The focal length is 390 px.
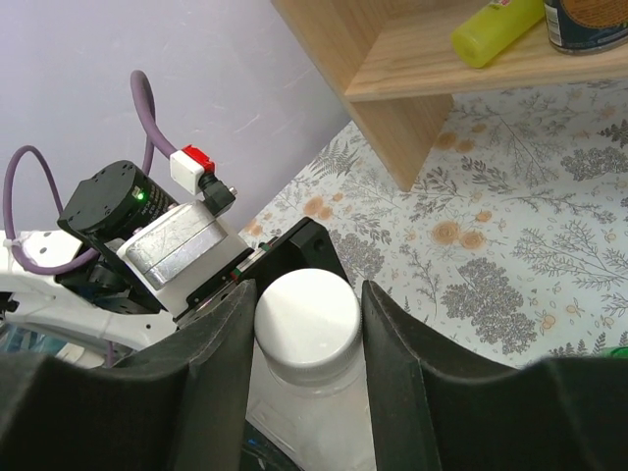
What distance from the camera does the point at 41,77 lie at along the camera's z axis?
583 millimetres

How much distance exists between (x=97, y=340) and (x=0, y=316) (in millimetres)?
404

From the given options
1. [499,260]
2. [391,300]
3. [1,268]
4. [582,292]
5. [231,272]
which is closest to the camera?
[391,300]

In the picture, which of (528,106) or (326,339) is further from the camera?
(528,106)

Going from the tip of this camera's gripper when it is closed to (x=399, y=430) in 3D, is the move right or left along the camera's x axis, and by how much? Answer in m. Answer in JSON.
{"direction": "right", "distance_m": 0.020}

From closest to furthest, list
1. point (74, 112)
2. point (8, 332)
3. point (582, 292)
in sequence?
1. point (582, 292)
2. point (74, 112)
3. point (8, 332)

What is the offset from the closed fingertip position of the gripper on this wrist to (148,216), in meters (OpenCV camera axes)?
(-0.104, -0.034, 0.096)

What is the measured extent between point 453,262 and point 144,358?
498 mm

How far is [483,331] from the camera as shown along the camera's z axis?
17.87 inches

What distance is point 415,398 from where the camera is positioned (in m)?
0.07

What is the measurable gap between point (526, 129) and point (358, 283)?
0.34m

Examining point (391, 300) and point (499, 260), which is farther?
point (499, 260)

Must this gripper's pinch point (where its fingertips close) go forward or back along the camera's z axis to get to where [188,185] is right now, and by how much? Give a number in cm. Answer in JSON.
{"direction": "forward", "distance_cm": 5.2}

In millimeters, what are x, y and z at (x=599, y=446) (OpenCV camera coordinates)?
(23, 17, 31)

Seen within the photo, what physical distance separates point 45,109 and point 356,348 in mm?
690

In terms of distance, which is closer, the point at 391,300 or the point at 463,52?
the point at 391,300

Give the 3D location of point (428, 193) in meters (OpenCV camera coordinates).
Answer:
(0.179, -0.072, 0.606)

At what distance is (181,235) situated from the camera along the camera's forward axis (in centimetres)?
17.8

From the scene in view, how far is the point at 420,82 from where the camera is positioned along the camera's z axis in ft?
1.36

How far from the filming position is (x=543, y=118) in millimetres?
559

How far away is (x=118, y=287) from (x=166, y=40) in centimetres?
49.9

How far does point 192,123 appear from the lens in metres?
0.72

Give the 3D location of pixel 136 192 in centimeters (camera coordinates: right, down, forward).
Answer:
(-11.0, -2.9, 23.8)

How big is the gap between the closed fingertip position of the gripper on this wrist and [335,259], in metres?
0.10

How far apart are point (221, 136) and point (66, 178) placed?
0.28 metres

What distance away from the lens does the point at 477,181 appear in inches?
22.32

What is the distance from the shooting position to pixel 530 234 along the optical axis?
48.2 centimetres
